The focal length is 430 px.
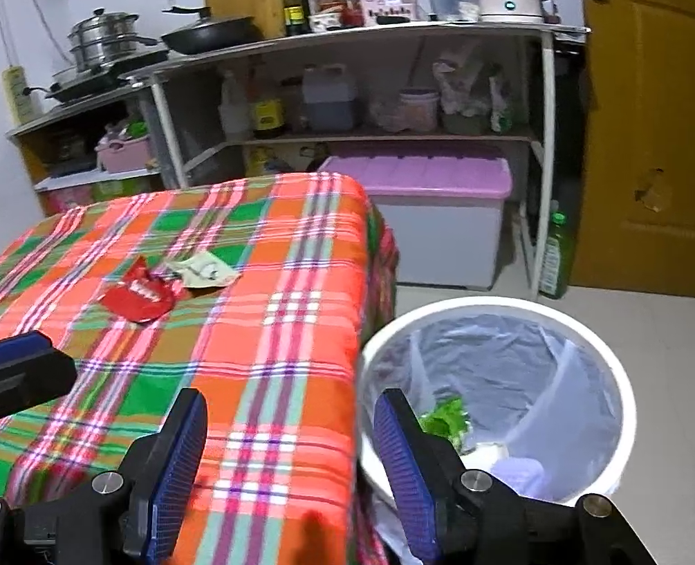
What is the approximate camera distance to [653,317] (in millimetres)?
1003

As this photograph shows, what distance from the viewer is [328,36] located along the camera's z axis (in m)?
0.852

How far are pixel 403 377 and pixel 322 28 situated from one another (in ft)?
3.465

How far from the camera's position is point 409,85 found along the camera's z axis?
1.278 m

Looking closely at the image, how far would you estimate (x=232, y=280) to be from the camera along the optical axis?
0.399 metres

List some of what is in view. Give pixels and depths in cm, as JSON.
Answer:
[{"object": "bin", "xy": [602, 383], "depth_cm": 32.2}]

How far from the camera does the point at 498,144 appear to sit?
1.220 m

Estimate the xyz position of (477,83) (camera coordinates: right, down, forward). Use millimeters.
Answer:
(387, -565, 1088)

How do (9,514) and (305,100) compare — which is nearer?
(9,514)

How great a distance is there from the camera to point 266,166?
1.410 metres

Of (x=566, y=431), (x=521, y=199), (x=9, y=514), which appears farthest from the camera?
(x=521, y=199)

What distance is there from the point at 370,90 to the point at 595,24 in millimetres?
761

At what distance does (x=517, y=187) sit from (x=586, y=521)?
4.799 ft

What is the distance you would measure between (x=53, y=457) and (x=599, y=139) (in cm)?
118.8

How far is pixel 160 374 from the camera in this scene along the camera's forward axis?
300mm

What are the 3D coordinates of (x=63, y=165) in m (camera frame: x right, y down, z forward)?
(-1.058, -0.459, 1.308)

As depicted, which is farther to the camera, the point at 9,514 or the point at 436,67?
the point at 436,67

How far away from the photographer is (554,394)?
1.244 ft
